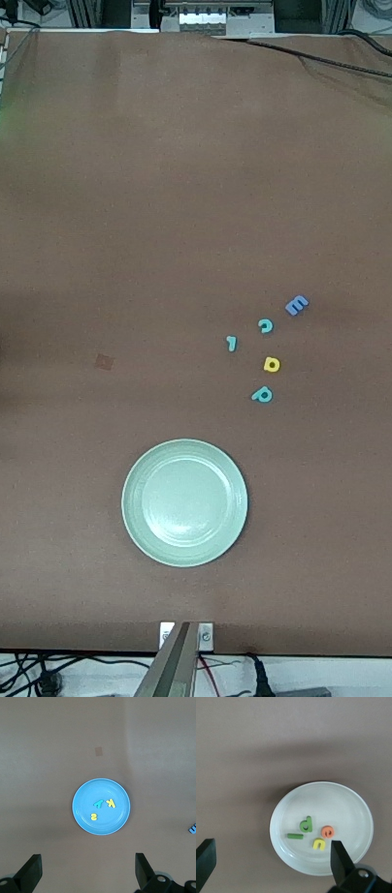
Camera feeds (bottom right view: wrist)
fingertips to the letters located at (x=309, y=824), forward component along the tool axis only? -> 0.222 metres
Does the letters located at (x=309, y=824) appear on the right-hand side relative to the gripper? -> yep
